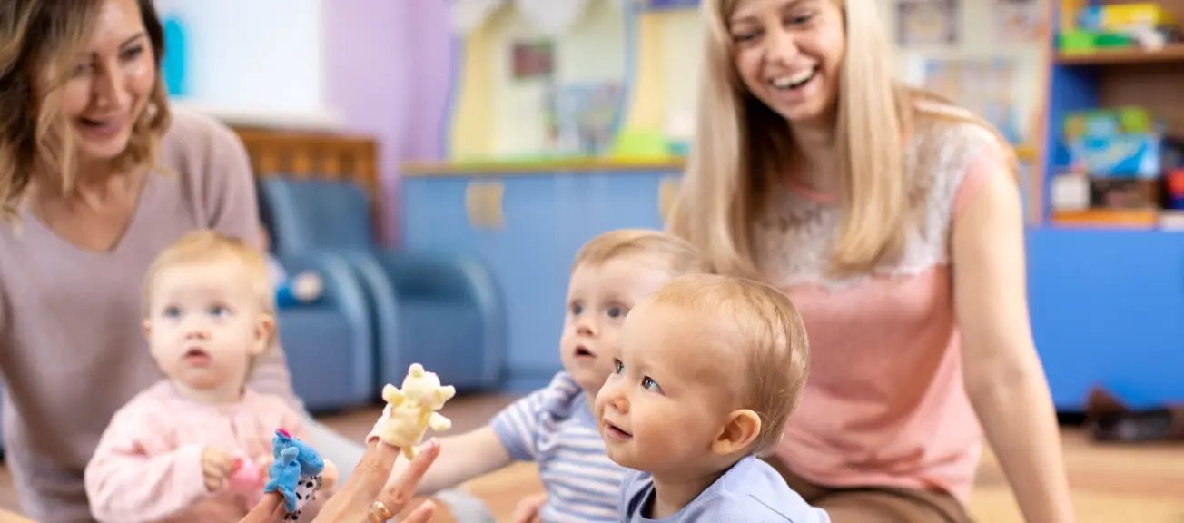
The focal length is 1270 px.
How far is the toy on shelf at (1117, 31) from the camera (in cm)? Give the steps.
Edge pixels: (1059, 31), (1177, 27)
True size ≈ 36.8 cm
Size in pixels = √((1177 - 1059)² + (31 - 27)²) = 118 px
Distance = focal length × true size / size in pixels = 1270 × 36.8 / 118 = 396.1 cm
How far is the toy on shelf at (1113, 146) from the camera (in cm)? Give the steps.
Edge pixels: (1063, 140), (1163, 140)
True size ≈ 31.7 cm
Size in pixels = 1163 - 1063 = 100 px
Distance = focal length × true size / size in pixels = 1270 × 31.7 / 100 = 402.6 cm
